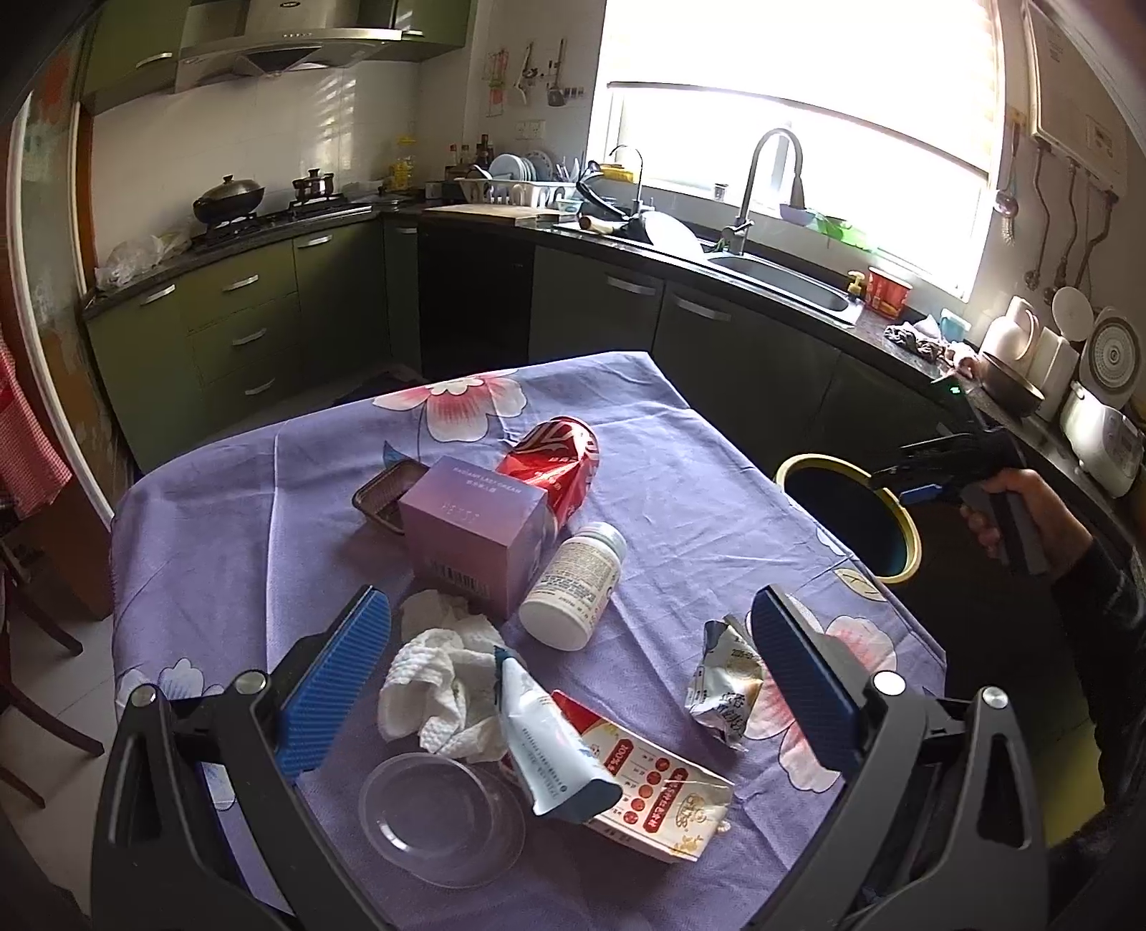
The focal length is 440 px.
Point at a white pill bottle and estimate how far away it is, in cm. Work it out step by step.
Pixel: (577, 588)
Edges: (546, 564), (606, 604)
Size in the image = √((606 − 546)² + (604 − 564)²) = 72 px
Physical size ≈ 4.5 cm
Depth = focal length × physical size ÷ size in the image = 440 × 4.5 ÷ 72 = 27.5 cm
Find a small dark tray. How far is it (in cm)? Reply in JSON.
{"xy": [387, 495], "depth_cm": 34.5}
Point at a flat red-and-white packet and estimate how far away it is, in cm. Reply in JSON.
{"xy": [652, 792], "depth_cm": 17.4}
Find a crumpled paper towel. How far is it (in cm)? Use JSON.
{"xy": [437, 681], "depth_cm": 20.0}
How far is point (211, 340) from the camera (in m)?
1.149
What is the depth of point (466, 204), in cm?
133.2
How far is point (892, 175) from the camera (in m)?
0.817
